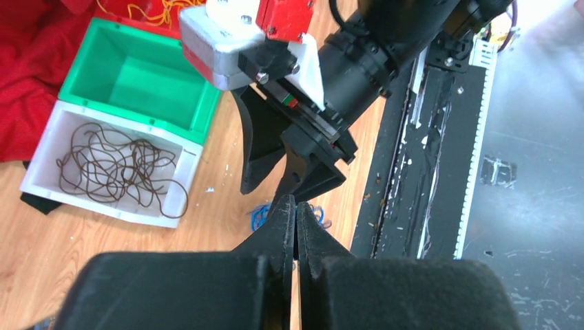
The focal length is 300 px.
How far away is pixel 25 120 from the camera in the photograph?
1.277ft

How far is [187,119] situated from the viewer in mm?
457

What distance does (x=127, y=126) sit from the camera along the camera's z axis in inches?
14.79

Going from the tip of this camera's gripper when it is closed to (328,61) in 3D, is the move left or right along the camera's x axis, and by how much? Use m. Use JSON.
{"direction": "right", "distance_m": 0.022}

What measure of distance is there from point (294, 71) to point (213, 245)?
34.7 cm

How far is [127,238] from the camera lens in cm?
42.9

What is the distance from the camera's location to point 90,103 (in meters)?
0.375

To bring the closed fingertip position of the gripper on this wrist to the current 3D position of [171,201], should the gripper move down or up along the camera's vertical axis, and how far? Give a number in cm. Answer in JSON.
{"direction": "down", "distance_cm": 2.6}

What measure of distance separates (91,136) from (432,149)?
518mm

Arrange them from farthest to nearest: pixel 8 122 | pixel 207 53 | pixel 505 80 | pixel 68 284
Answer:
pixel 505 80 → pixel 68 284 → pixel 8 122 → pixel 207 53

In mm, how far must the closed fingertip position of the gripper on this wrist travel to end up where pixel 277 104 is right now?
70

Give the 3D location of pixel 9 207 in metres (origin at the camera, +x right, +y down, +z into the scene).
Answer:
(-0.417, 0.058, 0.427)

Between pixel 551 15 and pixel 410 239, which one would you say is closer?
pixel 410 239

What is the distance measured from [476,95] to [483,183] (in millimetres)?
145

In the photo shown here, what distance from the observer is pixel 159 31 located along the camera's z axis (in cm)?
39.6

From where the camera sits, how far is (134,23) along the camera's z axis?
39.6 cm

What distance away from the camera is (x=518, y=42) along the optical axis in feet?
1.662

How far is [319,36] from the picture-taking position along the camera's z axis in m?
0.493

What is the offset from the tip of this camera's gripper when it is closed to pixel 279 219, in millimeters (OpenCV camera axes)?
(-6, 1, -40)

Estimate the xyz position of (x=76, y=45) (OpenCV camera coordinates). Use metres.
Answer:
(-0.327, -0.181, 0.435)

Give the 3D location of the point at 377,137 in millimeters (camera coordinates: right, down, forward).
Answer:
(127, -49, 475)

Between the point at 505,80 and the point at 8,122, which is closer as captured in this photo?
the point at 8,122

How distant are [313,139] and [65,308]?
0.154 m

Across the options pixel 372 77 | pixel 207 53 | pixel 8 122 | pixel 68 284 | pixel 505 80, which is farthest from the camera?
pixel 505 80

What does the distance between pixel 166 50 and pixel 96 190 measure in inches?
8.96

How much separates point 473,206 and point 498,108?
0.170 meters

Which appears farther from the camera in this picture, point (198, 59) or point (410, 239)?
point (410, 239)
